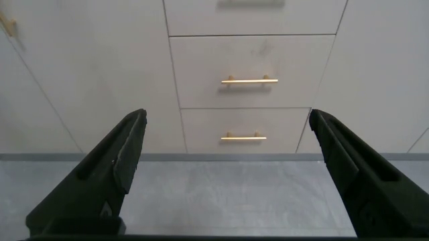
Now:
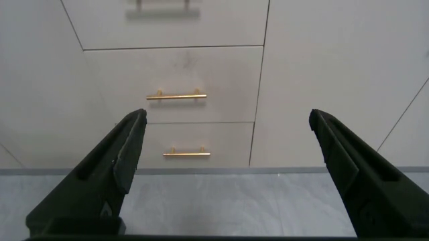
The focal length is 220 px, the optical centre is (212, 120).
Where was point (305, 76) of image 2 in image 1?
[367, 64]
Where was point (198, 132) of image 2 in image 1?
[256, 118]
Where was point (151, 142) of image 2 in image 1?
[209, 127]
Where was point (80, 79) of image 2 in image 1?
[159, 64]
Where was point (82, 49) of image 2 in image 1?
[168, 35]
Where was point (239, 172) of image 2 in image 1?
[284, 158]
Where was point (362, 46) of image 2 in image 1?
[426, 36]
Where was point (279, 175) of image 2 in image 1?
[321, 161]
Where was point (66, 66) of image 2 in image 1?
[151, 51]
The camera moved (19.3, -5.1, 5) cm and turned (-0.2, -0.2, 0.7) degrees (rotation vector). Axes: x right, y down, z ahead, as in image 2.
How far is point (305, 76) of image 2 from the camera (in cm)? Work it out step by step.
In image 1: (367, 64)
Lens distortion: small
Corrected for the turn = (367, 64) rotated by (0.2, 0.2, -0.7) degrees = (368, 61)
Shift in x = 368 − 305 = 63 px
Pixels from centre = 368 − 212 = 156 px
Depth = (focal length × move right − pixels from centre × move ahead) ÷ shift = (220 × 19.3 − 156 × 5) ÷ 63 = (4246 − 780) ÷ 63 = 3466 ÷ 63 = 55.0 cm
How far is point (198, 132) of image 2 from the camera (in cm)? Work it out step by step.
In image 1: (256, 118)
Lens distortion: small
Corrected for the turn = (256, 118) rotated by (0.2, 0.2, -0.7) degrees = (257, 117)
Shift in x = 257 − 198 = 59 px
Pixels from centre = 257 − 212 = 45 px
Depth = (focal length × move right − pixels from centre × move ahead) ÷ shift = (220 × 19.3 − 45 × 5) ÷ 59 = (4246 − 225) ÷ 59 = 4021 ÷ 59 = 68.2 cm
